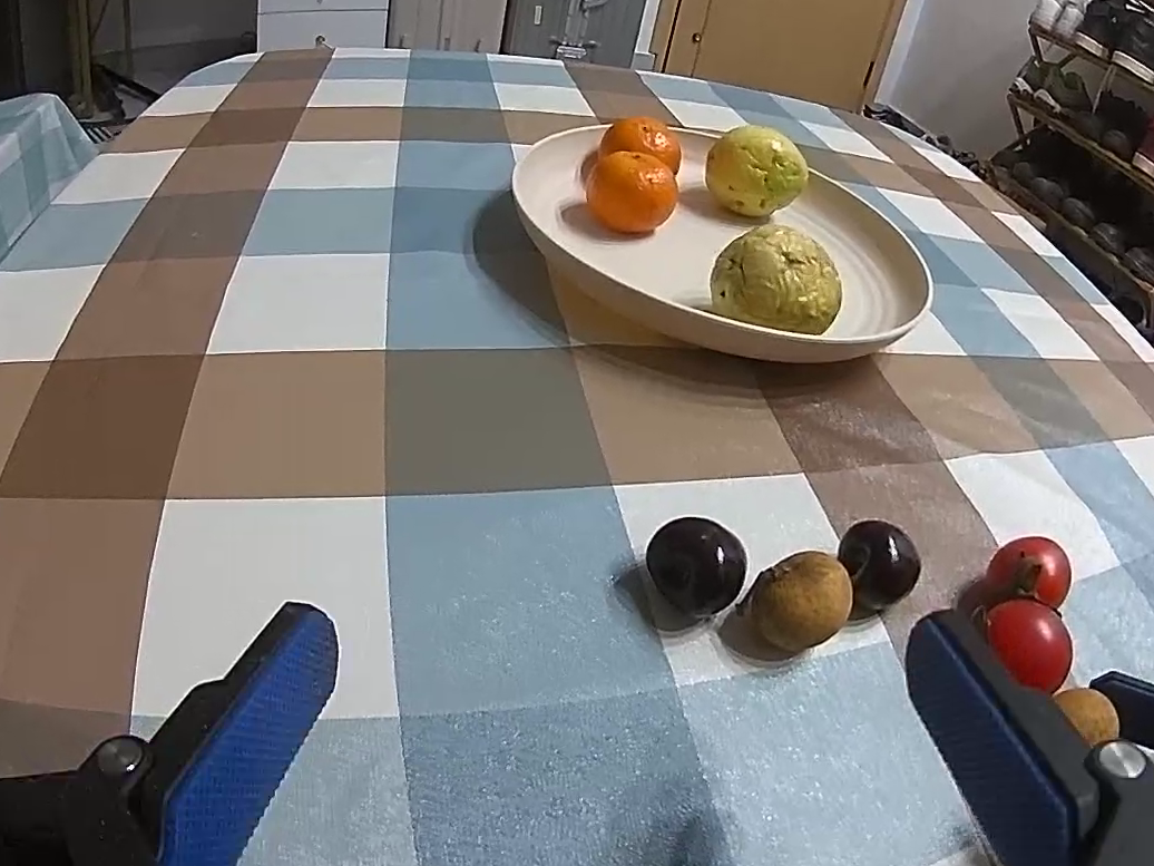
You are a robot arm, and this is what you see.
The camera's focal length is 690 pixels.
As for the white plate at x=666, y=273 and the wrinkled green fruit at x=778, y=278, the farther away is the white plate.
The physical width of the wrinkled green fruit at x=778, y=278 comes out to 5.5 cm.
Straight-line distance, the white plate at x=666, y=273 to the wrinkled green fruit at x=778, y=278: 8.4 cm.
